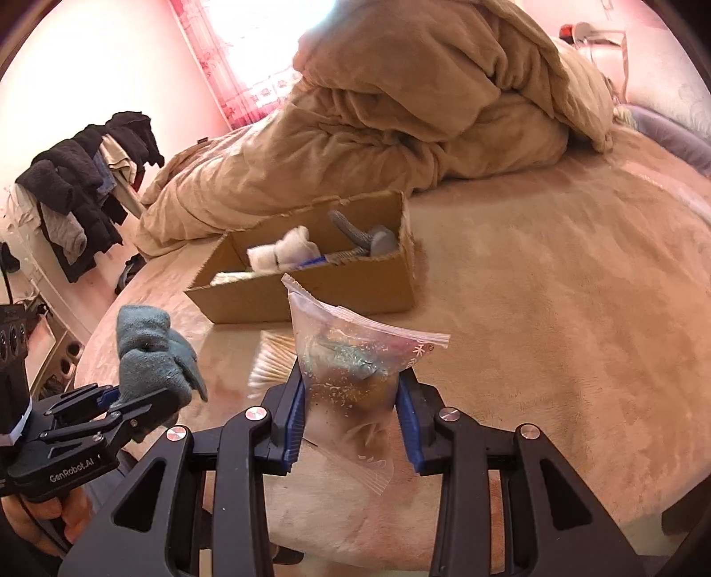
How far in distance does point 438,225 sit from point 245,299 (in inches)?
9.74

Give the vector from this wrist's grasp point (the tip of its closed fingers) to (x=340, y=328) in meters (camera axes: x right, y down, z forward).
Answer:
(-0.005, -0.023, -0.027)

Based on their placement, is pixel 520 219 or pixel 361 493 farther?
pixel 520 219

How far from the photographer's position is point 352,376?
93 mm

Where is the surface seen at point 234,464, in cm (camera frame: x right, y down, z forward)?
(-3.0, 4.5, 5.6)

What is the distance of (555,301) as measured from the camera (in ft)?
0.626

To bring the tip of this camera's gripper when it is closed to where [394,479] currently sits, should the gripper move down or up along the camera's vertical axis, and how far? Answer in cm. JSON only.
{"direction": "down", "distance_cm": 8.9}

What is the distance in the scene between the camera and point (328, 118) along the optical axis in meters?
0.399

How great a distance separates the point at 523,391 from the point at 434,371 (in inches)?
2.79

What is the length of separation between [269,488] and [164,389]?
114 millimetres

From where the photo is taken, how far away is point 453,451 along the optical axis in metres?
0.061

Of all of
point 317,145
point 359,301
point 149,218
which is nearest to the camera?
point 359,301

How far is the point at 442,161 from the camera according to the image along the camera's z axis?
0.385 m

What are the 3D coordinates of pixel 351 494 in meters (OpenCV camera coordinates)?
(0.000, 0.141, 0.152)

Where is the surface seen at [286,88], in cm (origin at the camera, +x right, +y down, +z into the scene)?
(-64.6, -202.2, 212.9)

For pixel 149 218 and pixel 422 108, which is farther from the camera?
pixel 149 218

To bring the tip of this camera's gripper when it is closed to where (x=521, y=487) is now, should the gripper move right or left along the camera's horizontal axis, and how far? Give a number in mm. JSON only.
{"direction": "right", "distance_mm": 44}

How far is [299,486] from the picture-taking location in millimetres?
166

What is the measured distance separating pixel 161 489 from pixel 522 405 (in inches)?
7.73

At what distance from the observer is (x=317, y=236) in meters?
0.342

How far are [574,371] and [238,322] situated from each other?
1.117 ft

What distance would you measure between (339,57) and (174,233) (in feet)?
2.070

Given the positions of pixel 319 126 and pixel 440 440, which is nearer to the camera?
pixel 440 440

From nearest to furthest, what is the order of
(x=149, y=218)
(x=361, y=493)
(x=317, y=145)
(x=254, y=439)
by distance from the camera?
1. (x=254, y=439)
2. (x=361, y=493)
3. (x=317, y=145)
4. (x=149, y=218)

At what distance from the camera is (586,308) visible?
0.172 m

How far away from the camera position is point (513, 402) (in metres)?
0.152

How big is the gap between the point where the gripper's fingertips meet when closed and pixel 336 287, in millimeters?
114
